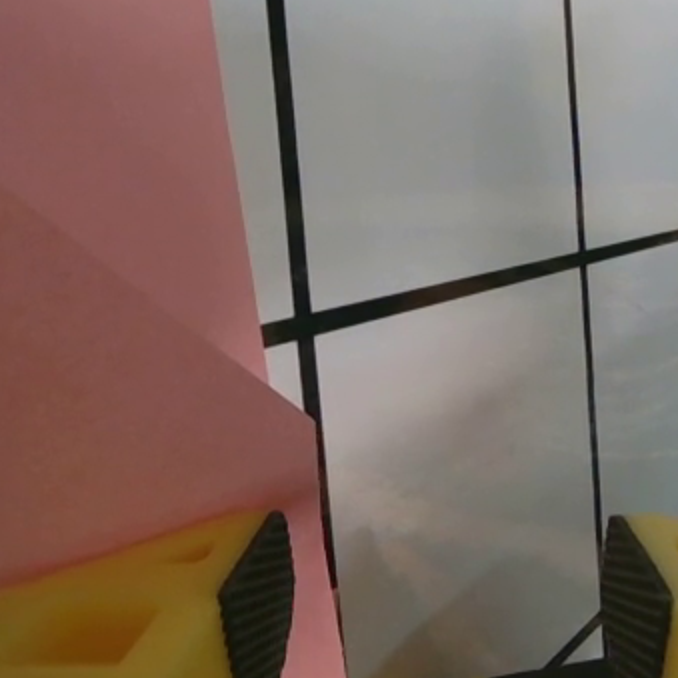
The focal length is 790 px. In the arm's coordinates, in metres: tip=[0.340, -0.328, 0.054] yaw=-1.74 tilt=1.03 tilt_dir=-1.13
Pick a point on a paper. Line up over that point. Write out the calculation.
Paper: pixel (33, 361)
Going straight down, the gripper lands at: (311, 517)
Offset right in the image: about -0.034 m
Offset up in the image: about 0.023 m
Image right, in the arm's axes = (cos(yaw), sin(yaw)) = (cos(-1.74), sin(-1.74)) = (-0.168, -0.986)
Image up, in the arm's axes = (-sin(yaw), cos(yaw)) = (0.986, -0.168)
Move = offset right * image right + offset up * image up = -0.034 * (-0.168, -0.986) + 0.023 * (0.986, -0.168) = (0.028, 0.030) m
Target = tip + move = (0.340, -0.328) + (0.028, 0.030) = (0.368, -0.298) m
Length of the move = sqrt(0.028^2 + 0.030^2) = 0.041 m
Lined up before moving (within 0.02 m)? 0.041 >= 0.02, so no
